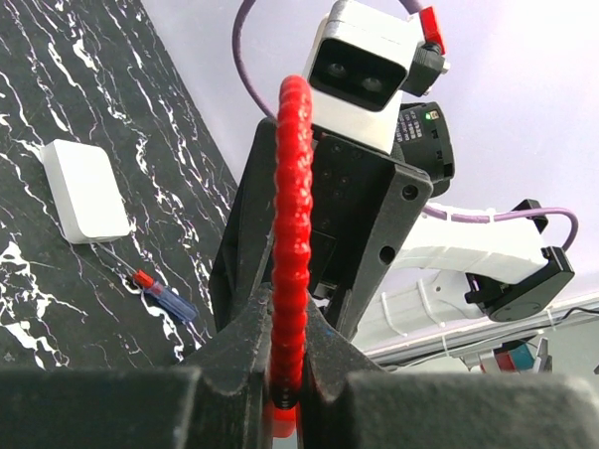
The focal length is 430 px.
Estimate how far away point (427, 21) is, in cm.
19.5
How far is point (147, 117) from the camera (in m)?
0.624
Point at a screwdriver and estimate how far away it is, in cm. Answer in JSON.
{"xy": [173, 303], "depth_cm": 51.8}
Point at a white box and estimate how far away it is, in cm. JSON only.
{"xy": [76, 164], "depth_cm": 43.5}
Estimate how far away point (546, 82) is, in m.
0.691
